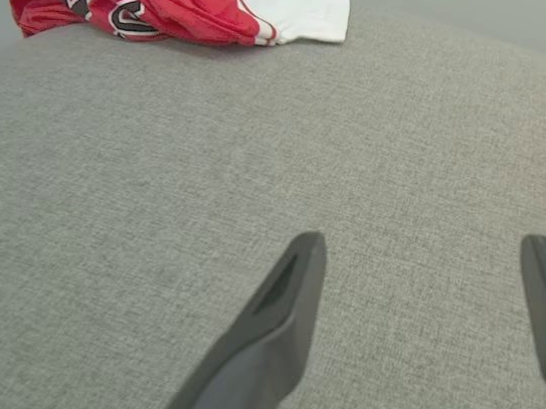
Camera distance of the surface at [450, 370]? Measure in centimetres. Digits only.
16.1

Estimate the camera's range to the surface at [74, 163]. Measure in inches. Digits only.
9.7

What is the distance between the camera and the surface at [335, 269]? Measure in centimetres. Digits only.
19.4

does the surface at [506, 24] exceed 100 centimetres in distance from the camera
No

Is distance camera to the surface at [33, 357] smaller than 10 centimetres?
No

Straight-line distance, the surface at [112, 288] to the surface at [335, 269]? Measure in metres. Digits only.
0.081

